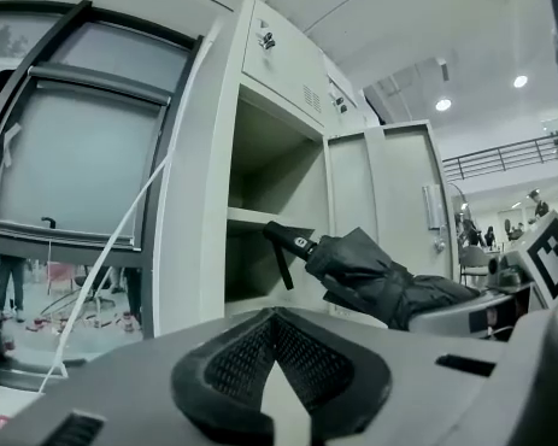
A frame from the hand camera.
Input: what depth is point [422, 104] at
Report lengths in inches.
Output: 163.2
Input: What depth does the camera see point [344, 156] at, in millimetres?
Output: 402
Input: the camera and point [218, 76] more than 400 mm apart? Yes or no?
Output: no
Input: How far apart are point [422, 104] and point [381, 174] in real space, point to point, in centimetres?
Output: 667.5
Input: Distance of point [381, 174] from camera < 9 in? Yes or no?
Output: no
